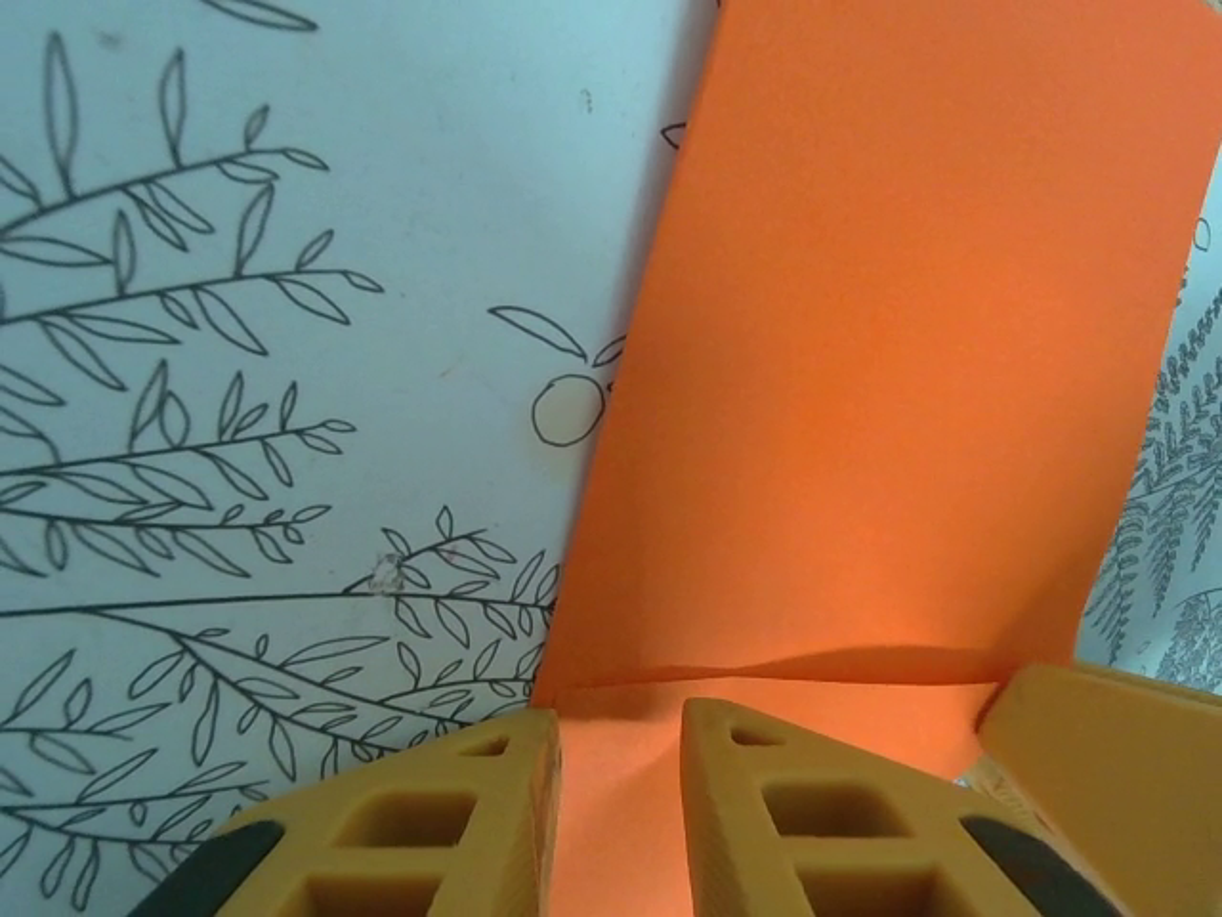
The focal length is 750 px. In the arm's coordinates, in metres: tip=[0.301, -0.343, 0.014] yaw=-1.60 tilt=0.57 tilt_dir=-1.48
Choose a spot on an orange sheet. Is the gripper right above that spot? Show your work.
Orange sheet: pixel (871, 434)
Spot straight below the gripper: (607, 726)
Error right in the image ≈ 0.041 m
Error up in the image ≈ 0.031 m
Image right, in the arm's axes = (cos(yaw), sin(yaw)) = (cos(-1.60), sin(-1.60)) = (-0.029, -1.000)
Image up, in the arm's axes = (-sin(yaw), cos(yaw)) = (1.000, -0.029)
Move = error right × image right + error up × image up = 0.041 × (-0.029, -1.000) + 0.031 × (1.000, -0.029) = (0.030, -0.042) m
New position = tip + move = (0.301, -0.343) + (0.030, -0.042) = (0.331, -0.385) m
Distance to move = √(0.030² + (-0.042)²) = 0.052 m
Lined up (within 0.02 m)? 0.052 ≥ 0.02, so no
